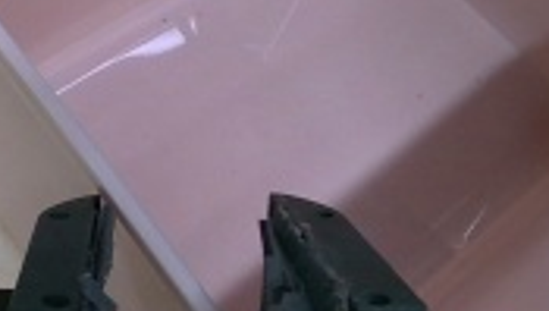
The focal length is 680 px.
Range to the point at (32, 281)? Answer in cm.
7.4 cm

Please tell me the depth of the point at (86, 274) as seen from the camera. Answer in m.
0.078 m

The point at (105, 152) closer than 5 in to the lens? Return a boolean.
false

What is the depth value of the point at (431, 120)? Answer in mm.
278 mm

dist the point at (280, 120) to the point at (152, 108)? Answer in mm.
48 mm

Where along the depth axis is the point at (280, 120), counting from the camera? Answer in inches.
10.2 in

